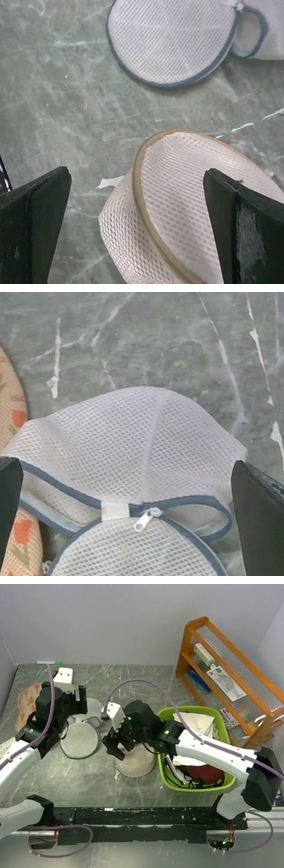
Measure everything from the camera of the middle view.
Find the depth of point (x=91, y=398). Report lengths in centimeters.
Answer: 39.9cm
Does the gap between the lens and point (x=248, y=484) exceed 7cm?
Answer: Yes
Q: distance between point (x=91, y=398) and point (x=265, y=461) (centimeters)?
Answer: 17.9cm
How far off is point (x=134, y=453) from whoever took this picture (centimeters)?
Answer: 37.5cm
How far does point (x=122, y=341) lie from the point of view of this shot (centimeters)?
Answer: 46.5cm
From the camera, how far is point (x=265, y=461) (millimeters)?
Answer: 405mm
